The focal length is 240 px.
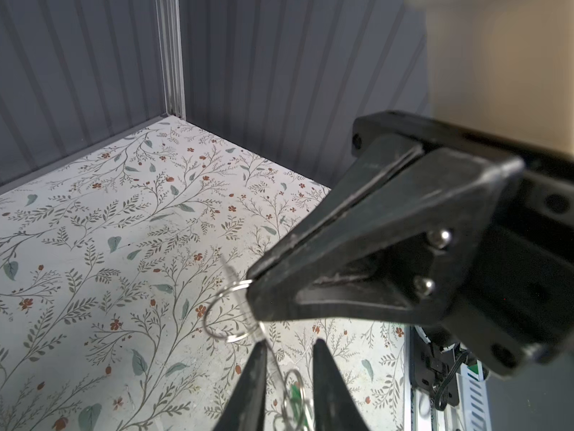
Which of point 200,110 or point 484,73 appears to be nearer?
point 484,73

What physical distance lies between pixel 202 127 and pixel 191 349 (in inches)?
24.39

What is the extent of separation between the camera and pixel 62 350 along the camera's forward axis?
0.29 metres

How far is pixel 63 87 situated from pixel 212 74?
31.7 cm

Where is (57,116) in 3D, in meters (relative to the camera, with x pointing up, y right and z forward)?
(0.181, -0.447, 0.476)

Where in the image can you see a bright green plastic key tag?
[295, 397]

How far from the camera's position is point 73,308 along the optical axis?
32.3 centimetres

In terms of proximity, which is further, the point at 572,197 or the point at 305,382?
the point at 305,382

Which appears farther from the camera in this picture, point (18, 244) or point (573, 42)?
point (18, 244)

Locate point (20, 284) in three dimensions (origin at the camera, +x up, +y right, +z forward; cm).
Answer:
(-8.6, -35.7, 32.7)

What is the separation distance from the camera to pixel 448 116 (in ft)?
0.32

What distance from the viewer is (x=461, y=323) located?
0.311ft

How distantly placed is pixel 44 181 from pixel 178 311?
35.4 cm

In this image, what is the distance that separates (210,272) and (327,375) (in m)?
0.36

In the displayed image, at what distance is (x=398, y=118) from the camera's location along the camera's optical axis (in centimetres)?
11.2

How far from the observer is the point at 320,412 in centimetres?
6.6

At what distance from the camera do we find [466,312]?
3.63 inches

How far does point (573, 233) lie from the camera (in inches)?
2.73

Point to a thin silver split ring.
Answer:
[239,338]
